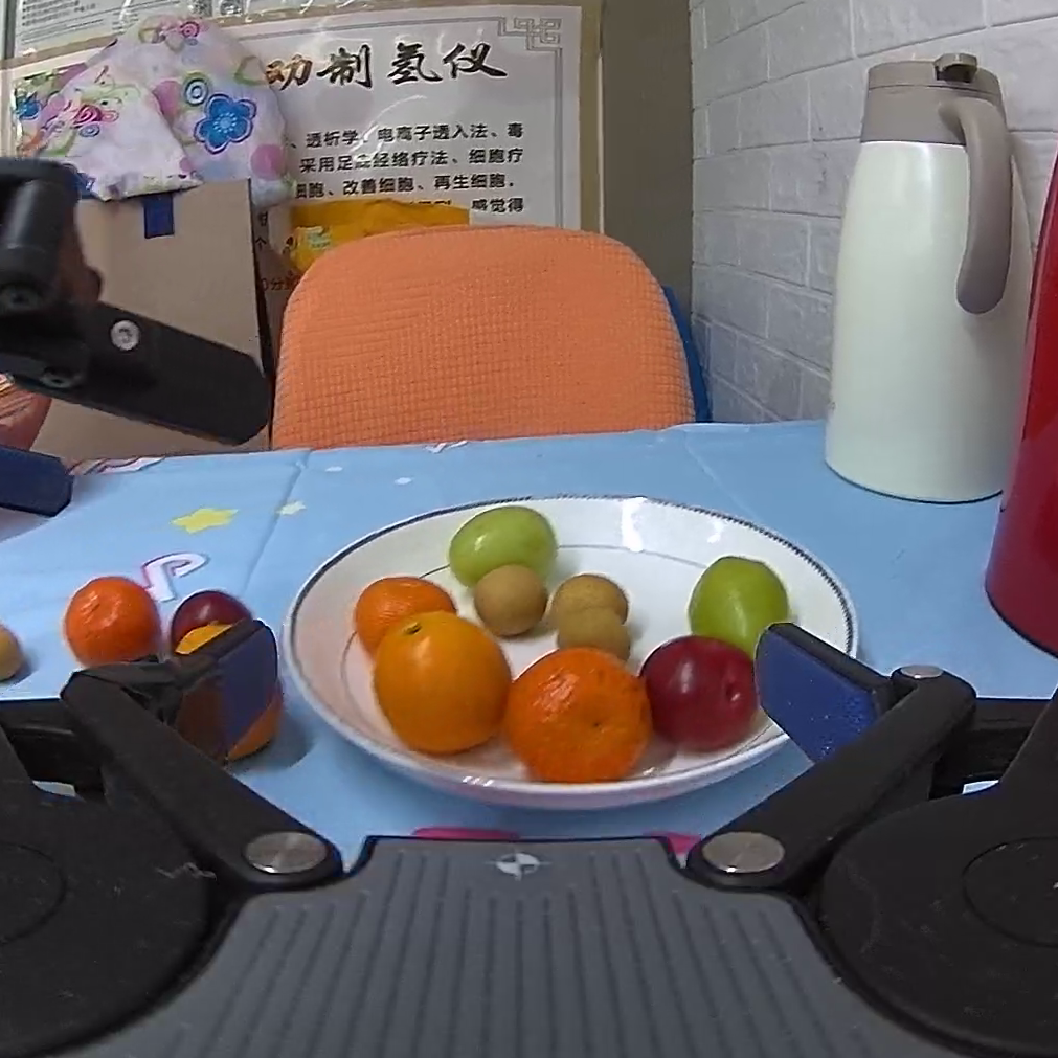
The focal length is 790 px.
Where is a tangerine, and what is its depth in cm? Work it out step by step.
Location: (374, 603)
Endpoints: (355, 629), (437, 585)
Apparent size = sqrt((437 - 355)^2 + (629 - 585)^2) = 93 px
Physical size: about 3.3 cm
Depth = focal length * physical size / apparent size = 790 * 3.3 / 93 = 28.0 cm
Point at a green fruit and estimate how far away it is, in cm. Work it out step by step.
Location: (496, 537)
Endpoints: (449, 551), (554, 538)
Apparent size = sqrt((554 - 449)^2 + (551 - 538)^2) = 106 px
Physical size: about 4.3 cm
Depth = focal length * physical size / apparent size = 790 * 4.3 / 106 = 32.0 cm
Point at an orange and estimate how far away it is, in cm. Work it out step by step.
Location: (578, 716)
Endpoints: (505, 714), (650, 714)
Apparent size = 650 - 505 = 145 px
Physical size: about 4.0 cm
Depth = focal length * physical size / apparent size = 790 * 4.0 / 145 = 21.8 cm
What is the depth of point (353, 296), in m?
0.644
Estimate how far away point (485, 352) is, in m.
0.649
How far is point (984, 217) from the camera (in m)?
0.318
